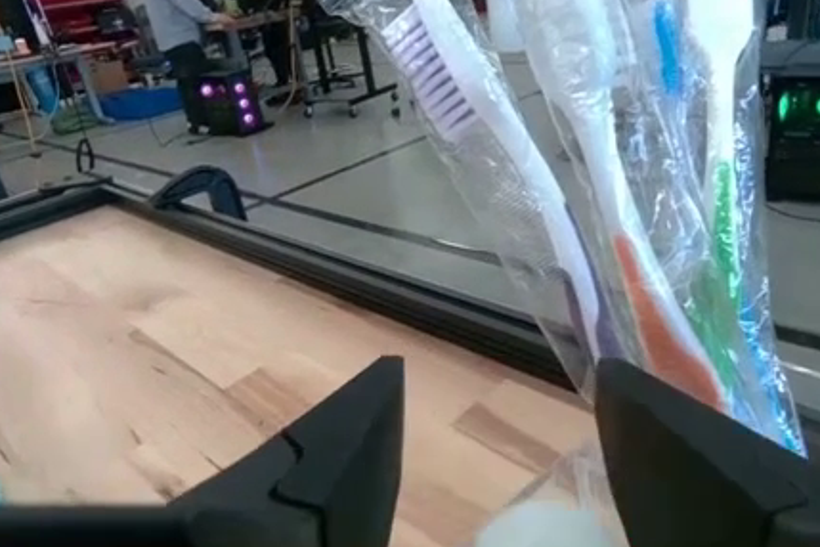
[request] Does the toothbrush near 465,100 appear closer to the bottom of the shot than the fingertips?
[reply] no
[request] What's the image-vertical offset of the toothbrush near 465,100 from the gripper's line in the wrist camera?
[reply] 45 mm up
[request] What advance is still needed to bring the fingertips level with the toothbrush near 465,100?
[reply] ~34 mm
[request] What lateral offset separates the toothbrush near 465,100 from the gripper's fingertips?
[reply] 6 mm to the left
